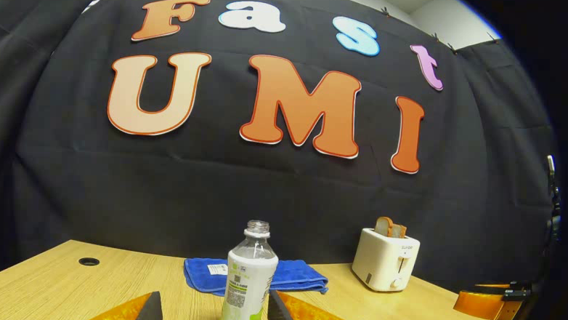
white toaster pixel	<386, 258>
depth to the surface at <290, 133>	300 mm
